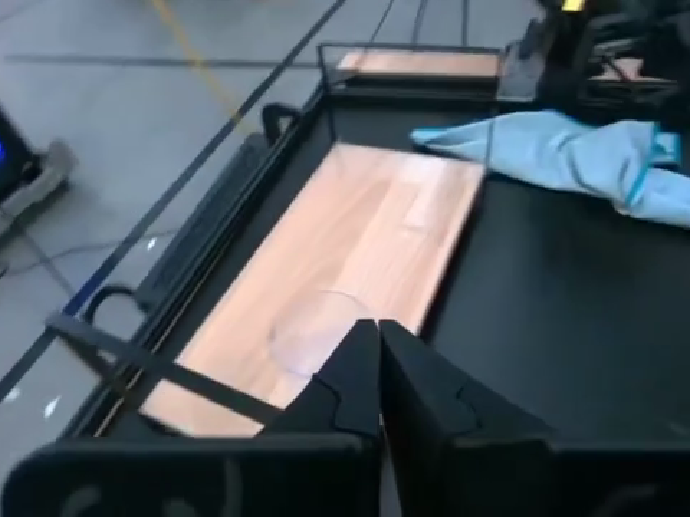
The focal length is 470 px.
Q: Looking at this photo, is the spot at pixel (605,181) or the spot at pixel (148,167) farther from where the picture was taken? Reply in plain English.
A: The spot at pixel (148,167) is the more distant one.
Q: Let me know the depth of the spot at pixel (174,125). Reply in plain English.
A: 259.6 centimeters from the camera.
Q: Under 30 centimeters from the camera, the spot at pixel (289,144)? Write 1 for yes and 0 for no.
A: 0
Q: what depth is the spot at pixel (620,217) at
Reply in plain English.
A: Roughly 52.9 centimeters.
